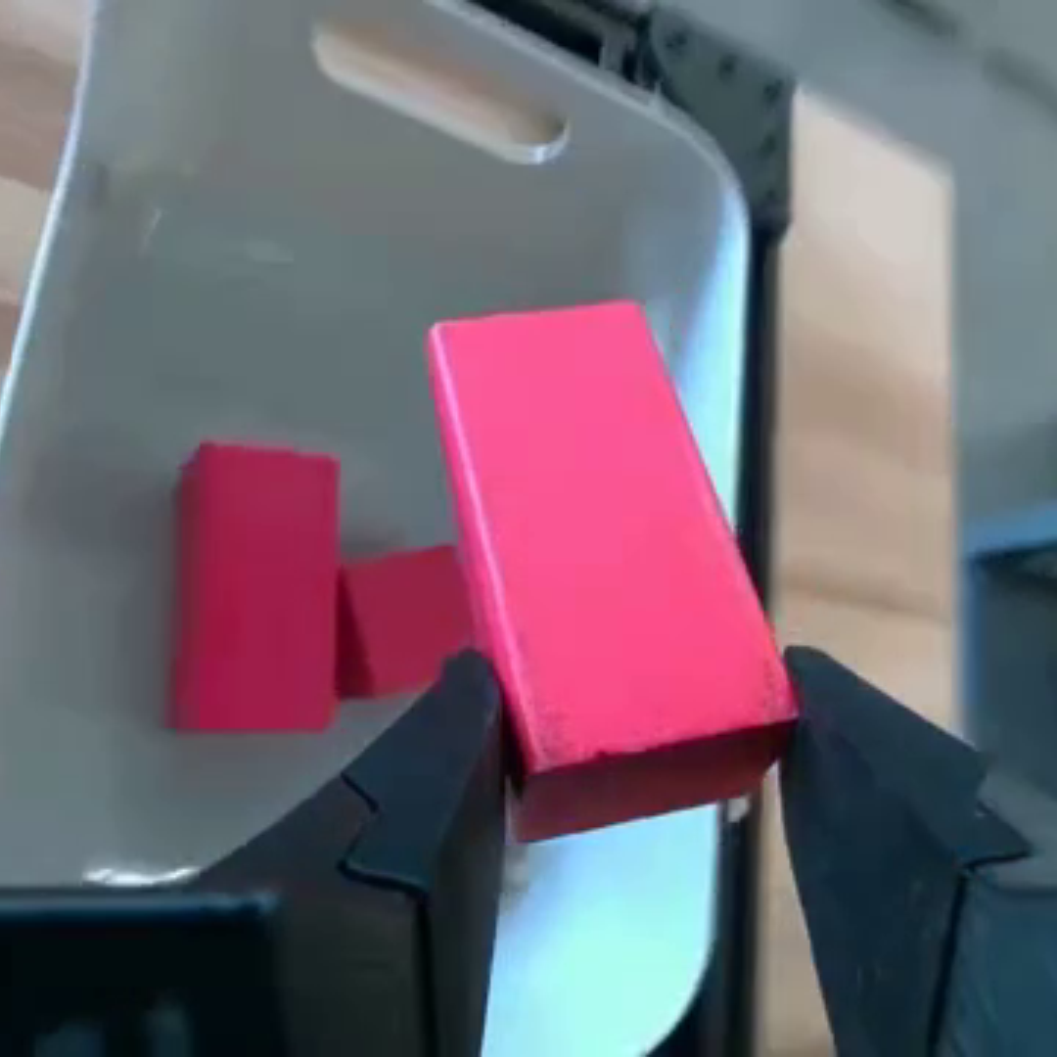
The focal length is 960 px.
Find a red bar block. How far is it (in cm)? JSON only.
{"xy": [400, 588], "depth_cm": 22.1}
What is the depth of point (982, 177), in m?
1.898
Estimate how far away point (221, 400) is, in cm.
23.3
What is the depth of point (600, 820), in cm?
10.6
